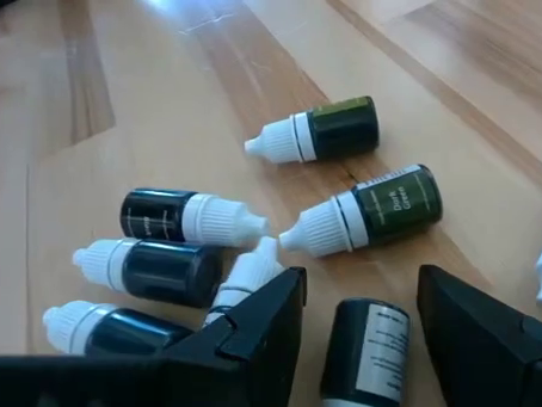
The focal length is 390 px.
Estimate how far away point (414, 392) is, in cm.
9.5
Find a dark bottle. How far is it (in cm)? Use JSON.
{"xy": [165, 272], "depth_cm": 10.4}
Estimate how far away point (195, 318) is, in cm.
11.3
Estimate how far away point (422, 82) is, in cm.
15.5
